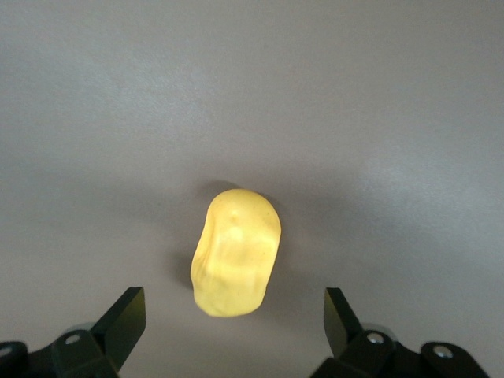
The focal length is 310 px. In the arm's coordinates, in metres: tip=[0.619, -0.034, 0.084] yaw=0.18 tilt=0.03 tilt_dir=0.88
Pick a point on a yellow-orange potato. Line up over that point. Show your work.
Yellow-orange potato: at (235, 252)
Spot straight below the gripper: (236, 297)
Gap right in the image: about 0.000 m
Gap up in the image: about 0.026 m
Image right, in the arm's axes = (cos(yaw), sin(yaw)) = (cos(0.18), sin(0.18)) = (0.984, 0.179)
Image up, in the arm's axes = (-sin(yaw), cos(yaw)) = (-0.179, 0.984)
Move = gap right * image right + gap up * image up = 0.000 * (0.984, 0.179) + 0.026 * (-0.179, 0.984) = (-0.005, 0.026) m
New position = tip + move = (0.619, -0.034) + (-0.005, 0.026) = (0.614, -0.008) m
Distance to move = sqrt((-0.005)^2 + 0.026^2) = 0.026 m
Lined up before the move (within 0.02 m)? 0.026 >= 0.02, so no
